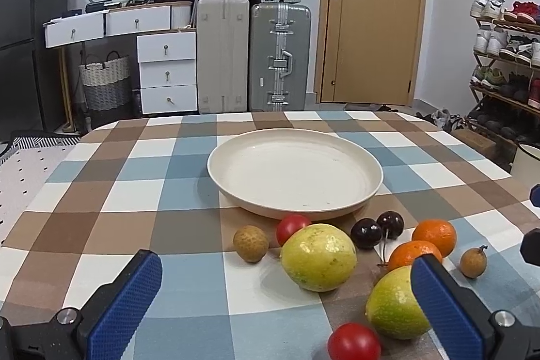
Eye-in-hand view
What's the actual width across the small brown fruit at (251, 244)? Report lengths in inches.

Approx. 1.3 inches

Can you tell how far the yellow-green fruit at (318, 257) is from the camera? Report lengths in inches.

Approx. 8.7 inches

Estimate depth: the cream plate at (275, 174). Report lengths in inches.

Approx. 17.1 inches

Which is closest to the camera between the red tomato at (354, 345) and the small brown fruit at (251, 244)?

The red tomato

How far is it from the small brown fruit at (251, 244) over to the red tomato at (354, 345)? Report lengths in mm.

Approx. 131 millimeters

